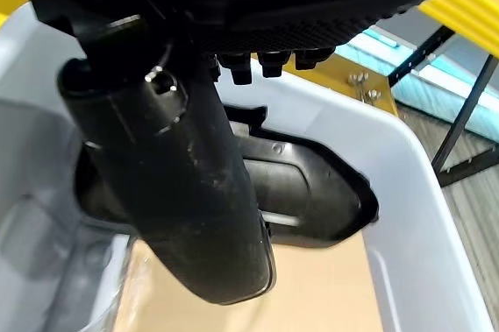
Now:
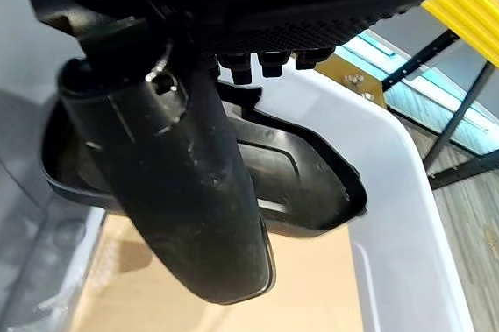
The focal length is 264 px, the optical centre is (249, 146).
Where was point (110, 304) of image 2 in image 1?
[142, 325]
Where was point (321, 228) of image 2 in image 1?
[335, 238]
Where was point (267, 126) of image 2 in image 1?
[274, 140]
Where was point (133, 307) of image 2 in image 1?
[164, 327]
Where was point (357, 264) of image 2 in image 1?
[375, 270]
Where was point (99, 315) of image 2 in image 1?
out of view
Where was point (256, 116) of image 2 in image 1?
[263, 133]
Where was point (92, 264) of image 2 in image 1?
[123, 288]
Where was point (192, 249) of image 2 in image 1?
on the gripper
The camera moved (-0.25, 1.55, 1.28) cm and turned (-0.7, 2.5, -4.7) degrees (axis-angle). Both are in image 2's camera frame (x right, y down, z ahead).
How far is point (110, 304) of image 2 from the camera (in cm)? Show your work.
In image 1: (142, 325)
Lens distortion: small
Corrected for the turn = (142, 325) rotated by (0.7, -2.5, 4.7) degrees = (115, 314)
Parallax in y = 314 − 304 = 10 px
Pixels from centre = 314 − 146 = 168 px
Depth = (focal length × move down − pixels from centre × move ahead) / parallax = (264 × 1.55 − 168 × 1.28) / 10 = (409.2 − 215.04) / 10 = 194.16 / 10 = 19.4 cm
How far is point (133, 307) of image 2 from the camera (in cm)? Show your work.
In image 1: (164, 327)
Lens distortion: small
Corrected for the turn = (164, 327) rotated by (0.7, -2.5, 4.7) degrees = (137, 317)
Parallax in y = 317 − 307 = 10 px
Pixels from centre = 317 − 146 = 171 px
Depth = (focal length × move down − pixels from centre × move ahead) / parallax = (264 × 1.55 − 171 × 1.28) / 10 = (409.2 − 218.88) / 10 = 190.32 / 10 = 19.0 cm
